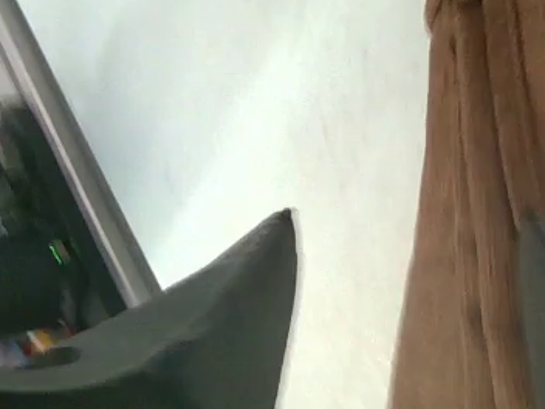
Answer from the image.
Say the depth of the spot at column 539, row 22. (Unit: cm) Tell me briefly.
In camera coordinates, the spot at column 539, row 22 has a depth of 16.7 cm.

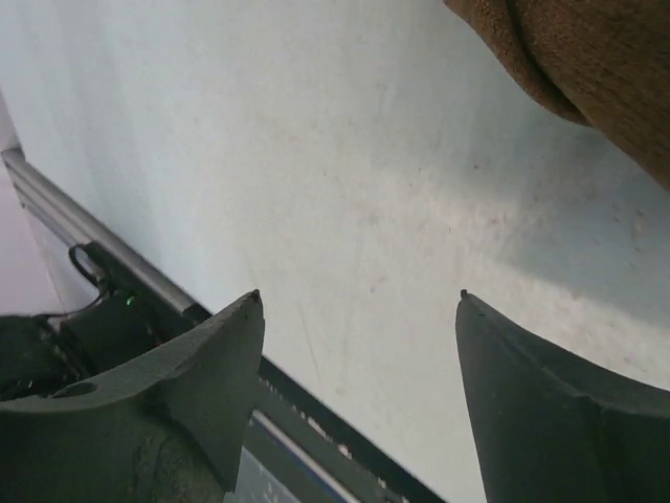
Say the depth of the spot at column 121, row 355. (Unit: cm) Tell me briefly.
In camera coordinates, the spot at column 121, row 355 has a depth of 38.6 cm.

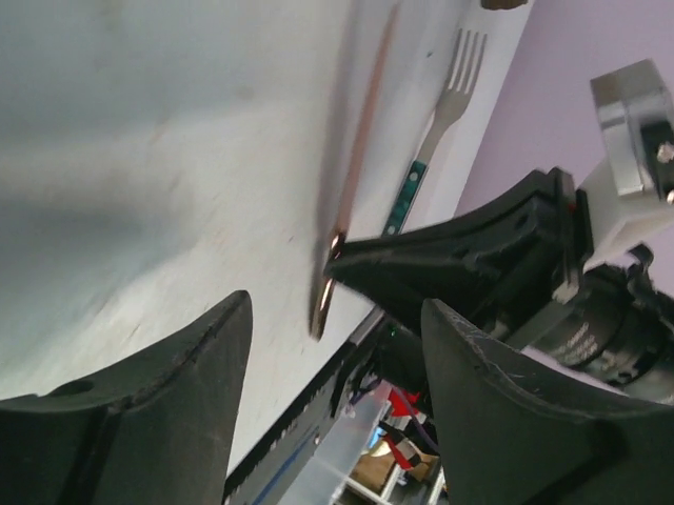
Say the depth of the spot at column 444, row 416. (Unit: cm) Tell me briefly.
In camera coordinates, the spot at column 444, row 416 has a depth of 11.4 cm.

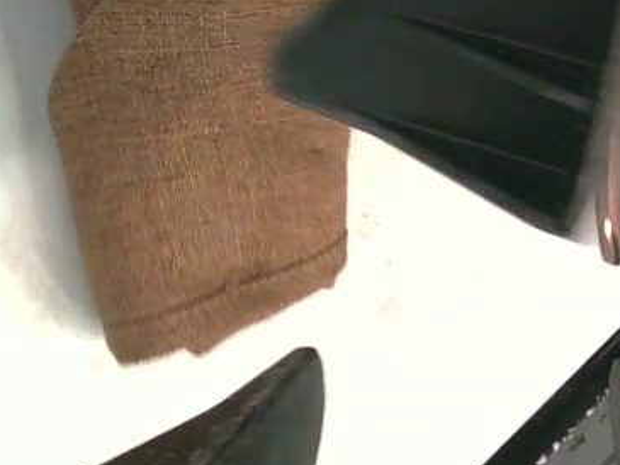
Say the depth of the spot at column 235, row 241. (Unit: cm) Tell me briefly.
In camera coordinates, the spot at column 235, row 241 has a depth of 20.9 cm.

